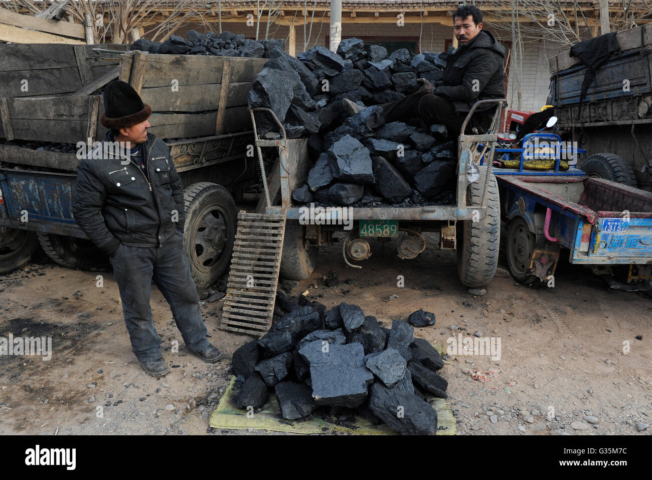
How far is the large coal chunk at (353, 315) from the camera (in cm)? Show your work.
Endpoints: (351, 304), (351, 332)
Actual size ≈ 22.5 cm
Size in the image = 332 − 304 = 28 px
Focal length ≈ 470 px
Distance = focal length × actual size ÷ size in the image = 470 × 22.5 ÷ 28 = 377.7 cm
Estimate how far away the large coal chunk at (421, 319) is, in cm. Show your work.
Endpoints: (407, 318), (435, 318)
Actual size ≈ 26.3 cm
Size in the image = 435 − 407 = 28 px
Distance = focal length × actual size ÷ size in the image = 470 × 26.3 ÷ 28 = 441.5 cm
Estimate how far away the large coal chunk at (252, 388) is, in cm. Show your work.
Endpoints: (255, 372), (255, 408)
Actual size ≈ 24.5 cm
Size in the image = 408 − 372 = 36 px
Distance = focal length × actual size ÷ size in the image = 470 × 24.5 ÷ 36 = 319.9 cm
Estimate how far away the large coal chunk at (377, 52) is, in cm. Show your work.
Endpoints: (368, 53), (387, 53)
Actual size ≈ 23.5 cm
Size in the image = 387 − 368 = 19 px
Distance = focal length × actual size ÷ size in the image = 470 × 23.5 ÷ 19 = 581.3 cm
